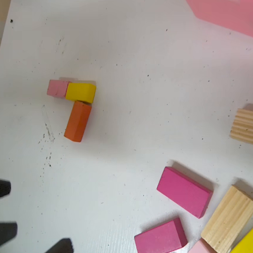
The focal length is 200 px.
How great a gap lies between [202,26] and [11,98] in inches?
18.92

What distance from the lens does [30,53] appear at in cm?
54.0

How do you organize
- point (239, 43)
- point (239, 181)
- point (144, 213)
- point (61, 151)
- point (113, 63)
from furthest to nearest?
point (61, 151)
point (113, 63)
point (144, 213)
point (239, 43)
point (239, 181)

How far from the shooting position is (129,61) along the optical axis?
323 millimetres

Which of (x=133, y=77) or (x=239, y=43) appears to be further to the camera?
(x=133, y=77)

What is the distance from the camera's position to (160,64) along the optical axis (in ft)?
0.93

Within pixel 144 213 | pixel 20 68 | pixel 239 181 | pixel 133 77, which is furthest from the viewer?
pixel 20 68

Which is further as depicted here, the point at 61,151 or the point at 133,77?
the point at 61,151

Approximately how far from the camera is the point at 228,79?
21.5cm

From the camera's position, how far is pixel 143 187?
260 mm

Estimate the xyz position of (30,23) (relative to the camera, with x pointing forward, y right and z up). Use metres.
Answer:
(0.576, -0.232, 0.239)

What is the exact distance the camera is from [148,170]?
0.851 feet

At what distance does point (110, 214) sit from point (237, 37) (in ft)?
0.89

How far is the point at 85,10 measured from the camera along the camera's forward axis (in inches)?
16.90

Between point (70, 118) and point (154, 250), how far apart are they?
0.786 ft

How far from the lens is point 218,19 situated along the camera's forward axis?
0.22 meters

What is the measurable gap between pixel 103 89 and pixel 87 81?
0.05 metres

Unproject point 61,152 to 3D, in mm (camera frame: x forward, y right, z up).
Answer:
(382, -110, -45)

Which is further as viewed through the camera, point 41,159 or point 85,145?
point 41,159

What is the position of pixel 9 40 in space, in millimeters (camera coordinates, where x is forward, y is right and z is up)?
(641, -310, 218)

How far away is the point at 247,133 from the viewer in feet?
0.58

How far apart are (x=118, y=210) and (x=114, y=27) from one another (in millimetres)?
281

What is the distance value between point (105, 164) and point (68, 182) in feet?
0.27
